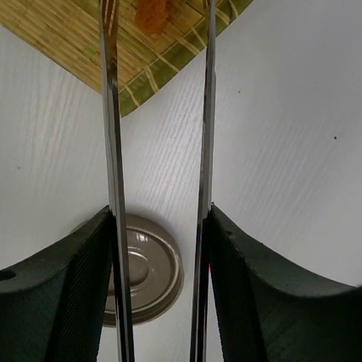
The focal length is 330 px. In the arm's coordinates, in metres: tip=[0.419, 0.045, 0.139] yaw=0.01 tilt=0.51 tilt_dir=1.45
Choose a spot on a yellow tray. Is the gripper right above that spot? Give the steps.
Yellow tray: pixel (41, 8)
Spot straight below the gripper: (149, 133)
Gap right in the image ≈ -0.067 m
Gap up in the image ≈ 0.088 m
Image right, in the arm's axes = (cos(yaw), sin(yaw)) = (cos(0.01), sin(0.01)) = (1.000, 0.010)
Image up, in the arm's axes = (-sin(yaw), cos(yaw)) = (-0.010, 1.000)
Move = gap right × image right + gap up × image up = -0.067 × (1.000, 0.010) + 0.088 × (-0.010, 1.000) = (-0.068, 0.087) m
Target = tip + move = (0.419, 0.045) + (-0.068, 0.087) = (0.351, 0.132) m
Distance to move = √((-0.068)² + 0.087²) = 0.110 m
Lined up (within 0.02 m)? 0.110 ≥ 0.02, so no
